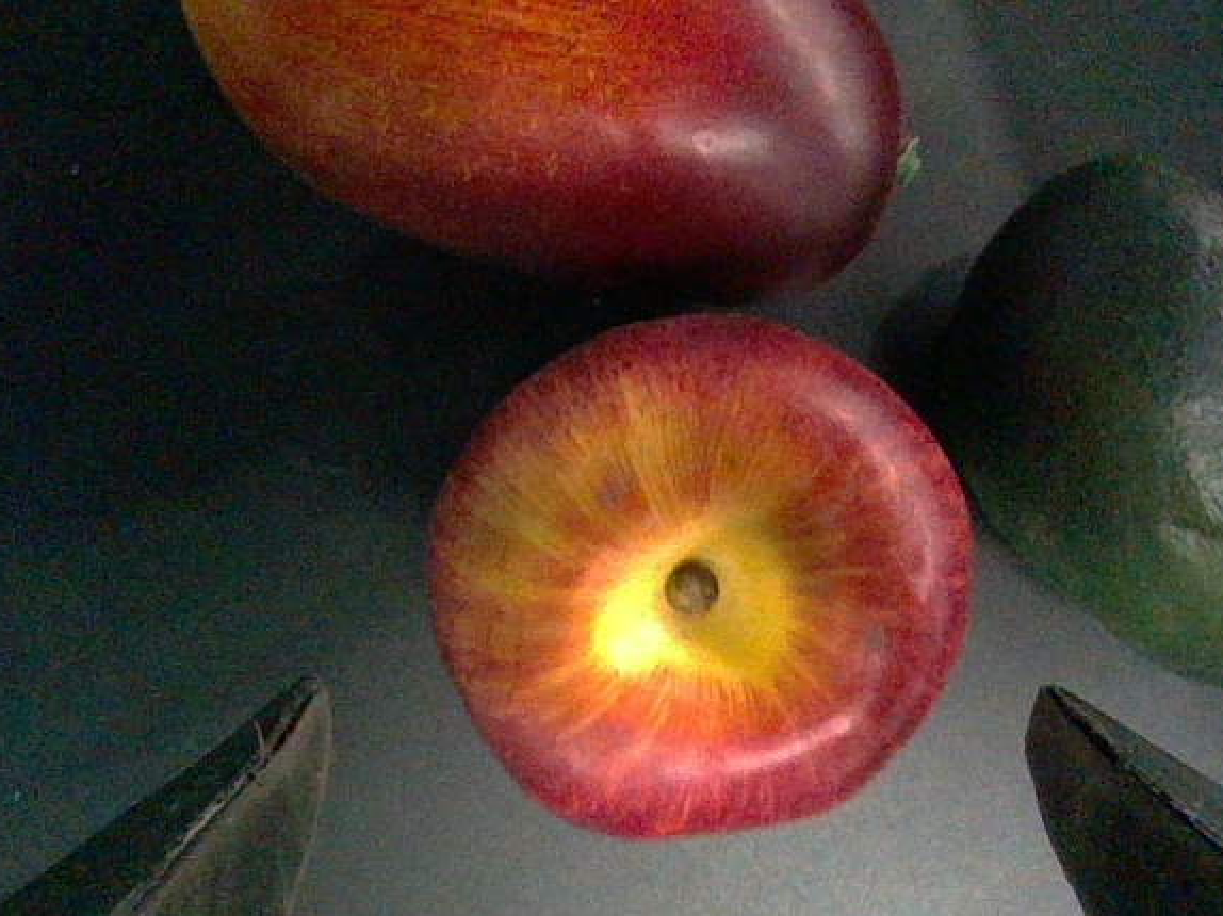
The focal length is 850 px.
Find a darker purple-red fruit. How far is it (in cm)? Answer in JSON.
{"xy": [567, 118], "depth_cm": 10.0}
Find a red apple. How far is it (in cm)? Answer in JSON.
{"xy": [697, 571], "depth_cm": 10.0}
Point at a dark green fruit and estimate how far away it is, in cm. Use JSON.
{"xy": [1140, 407], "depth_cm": 11.7}
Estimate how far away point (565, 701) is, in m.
0.098
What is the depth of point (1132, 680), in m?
0.174
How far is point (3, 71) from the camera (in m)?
0.156
